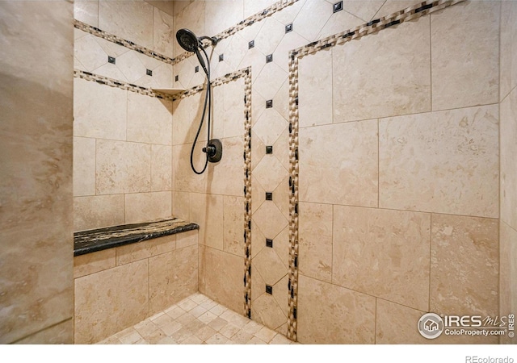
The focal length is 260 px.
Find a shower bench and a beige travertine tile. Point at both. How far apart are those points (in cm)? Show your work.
Shower bench: at (130, 274), depth ≈ 168.7 cm
Beige travertine tile: at (440, 161), depth ≈ 118.2 cm
Difference across the image ≈ 178.1 cm
Depth difference = 168.7 - 118.2 = 50.5 cm
Straight-line distance = √(difference across the image² + depth difference²) = √(178.1² + 50.5²) = 185.1 cm
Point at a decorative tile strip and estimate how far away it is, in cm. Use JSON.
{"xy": [246, 193], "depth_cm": 174.2}
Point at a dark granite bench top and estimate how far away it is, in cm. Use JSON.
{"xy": [127, 234], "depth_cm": 176.6}
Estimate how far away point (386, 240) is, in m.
1.299
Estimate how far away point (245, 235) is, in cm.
176.2
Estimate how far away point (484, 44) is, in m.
1.103
